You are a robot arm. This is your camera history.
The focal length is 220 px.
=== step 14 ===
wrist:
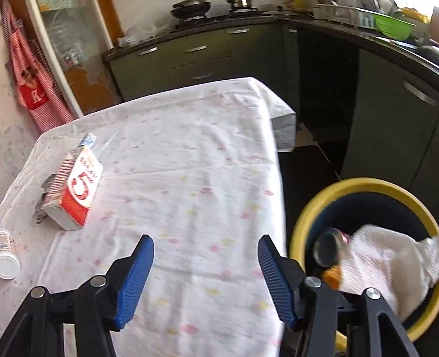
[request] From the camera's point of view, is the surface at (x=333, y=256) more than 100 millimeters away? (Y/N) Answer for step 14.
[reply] Y
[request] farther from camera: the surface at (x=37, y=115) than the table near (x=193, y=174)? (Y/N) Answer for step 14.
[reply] Y
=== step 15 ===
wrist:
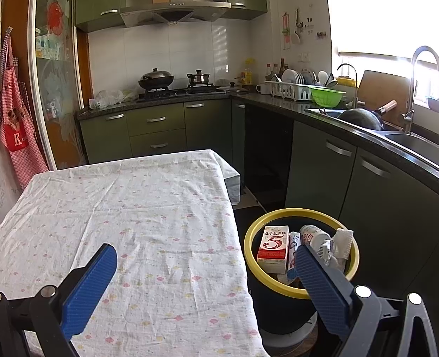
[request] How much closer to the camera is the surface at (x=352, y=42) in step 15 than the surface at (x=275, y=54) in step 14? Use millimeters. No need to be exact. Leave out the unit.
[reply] 321
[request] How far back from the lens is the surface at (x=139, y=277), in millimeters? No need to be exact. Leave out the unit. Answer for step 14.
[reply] 86
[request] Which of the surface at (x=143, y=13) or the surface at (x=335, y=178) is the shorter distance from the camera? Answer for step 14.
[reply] surface at (x=335, y=178)
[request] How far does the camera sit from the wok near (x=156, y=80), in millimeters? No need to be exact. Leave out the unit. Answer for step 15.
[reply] 1634
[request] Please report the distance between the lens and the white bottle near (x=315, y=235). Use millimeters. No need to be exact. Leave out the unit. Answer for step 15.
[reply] 379
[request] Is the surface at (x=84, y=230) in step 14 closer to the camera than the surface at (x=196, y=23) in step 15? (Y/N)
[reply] Y
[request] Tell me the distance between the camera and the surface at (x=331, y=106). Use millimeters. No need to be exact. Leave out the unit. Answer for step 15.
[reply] 1076
